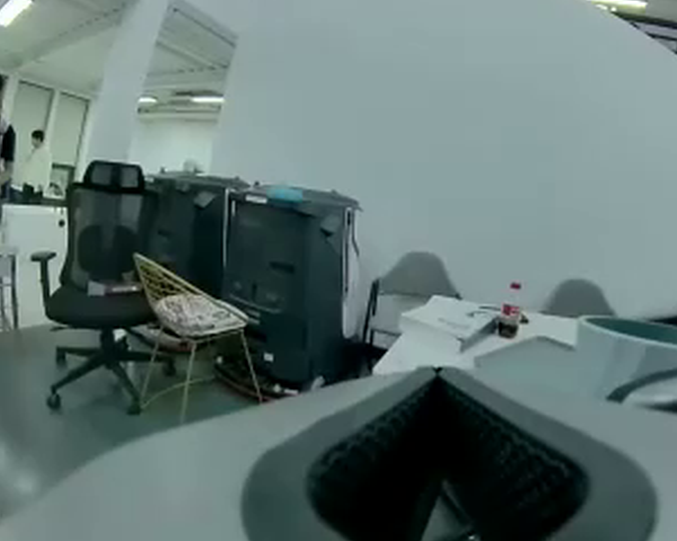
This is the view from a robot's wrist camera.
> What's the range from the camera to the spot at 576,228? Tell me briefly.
1.64m.
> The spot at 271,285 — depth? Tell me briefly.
1.70m.
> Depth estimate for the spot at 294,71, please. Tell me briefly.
About 2.41m.
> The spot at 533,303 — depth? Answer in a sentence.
It's about 1.82m away.
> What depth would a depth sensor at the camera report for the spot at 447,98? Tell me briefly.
1.88m or so.
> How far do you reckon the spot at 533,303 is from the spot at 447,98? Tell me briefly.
Just about 1.41m.
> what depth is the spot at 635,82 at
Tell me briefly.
Around 1.30m.
